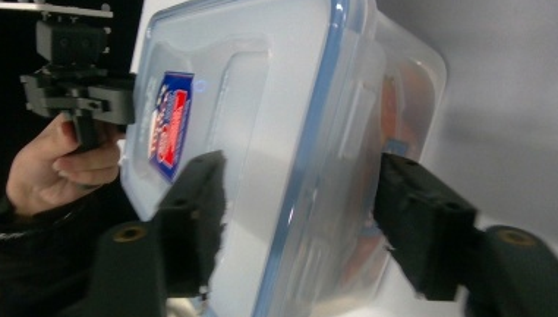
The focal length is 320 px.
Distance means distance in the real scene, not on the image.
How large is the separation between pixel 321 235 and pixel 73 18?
30.0cm

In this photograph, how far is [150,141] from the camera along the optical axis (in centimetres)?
18.1

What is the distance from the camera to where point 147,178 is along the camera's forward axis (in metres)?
0.181

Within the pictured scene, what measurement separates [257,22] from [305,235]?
0.072 m

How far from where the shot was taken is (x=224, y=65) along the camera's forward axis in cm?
12.3

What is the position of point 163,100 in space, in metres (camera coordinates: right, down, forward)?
(-0.063, -0.031, 0.170)

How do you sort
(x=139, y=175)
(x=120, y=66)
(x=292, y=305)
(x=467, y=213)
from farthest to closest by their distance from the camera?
(x=120, y=66) > (x=139, y=175) > (x=292, y=305) > (x=467, y=213)

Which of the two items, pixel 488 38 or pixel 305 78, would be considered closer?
pixel 305 78

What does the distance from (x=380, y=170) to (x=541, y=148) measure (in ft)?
0.172

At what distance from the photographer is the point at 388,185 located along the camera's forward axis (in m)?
0.085

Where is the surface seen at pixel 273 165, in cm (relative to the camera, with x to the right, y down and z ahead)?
(-0.2, 0.2, 9.4)

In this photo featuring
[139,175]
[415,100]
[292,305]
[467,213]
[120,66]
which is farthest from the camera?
[120,66]

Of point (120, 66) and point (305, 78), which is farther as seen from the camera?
point (120, 66)

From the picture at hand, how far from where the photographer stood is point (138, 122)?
20.8 cm

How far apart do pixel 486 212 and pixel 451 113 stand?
37 mm

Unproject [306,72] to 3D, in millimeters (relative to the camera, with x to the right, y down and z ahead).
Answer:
(7, -21, 80)

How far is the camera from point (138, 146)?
7.92 inches

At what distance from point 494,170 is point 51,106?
269mm

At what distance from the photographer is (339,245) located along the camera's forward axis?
100mm

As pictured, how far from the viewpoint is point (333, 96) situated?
0.260 ft

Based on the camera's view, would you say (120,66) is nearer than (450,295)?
No

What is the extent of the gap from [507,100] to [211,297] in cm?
11.8

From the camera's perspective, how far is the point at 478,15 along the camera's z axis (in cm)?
11.7
